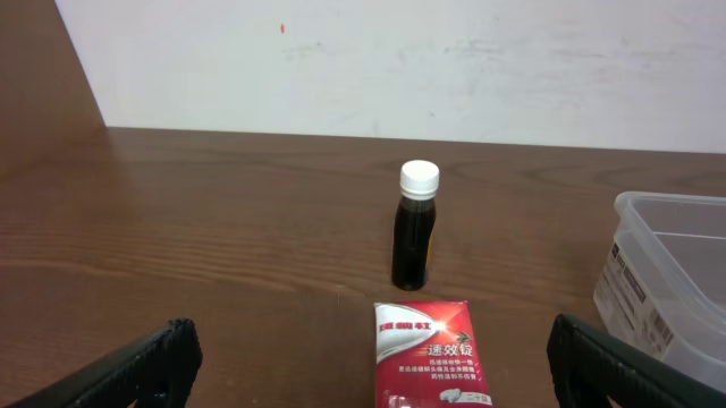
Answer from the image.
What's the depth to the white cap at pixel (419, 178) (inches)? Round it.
It's 11 in away.
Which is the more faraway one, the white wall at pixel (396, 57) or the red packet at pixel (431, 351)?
Farther: the white wall
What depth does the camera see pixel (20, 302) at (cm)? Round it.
Roughly 32 cm.
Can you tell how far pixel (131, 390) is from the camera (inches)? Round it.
It's 3 in away.
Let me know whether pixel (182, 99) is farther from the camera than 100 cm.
No.
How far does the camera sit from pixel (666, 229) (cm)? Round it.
It's about 28 cm away.
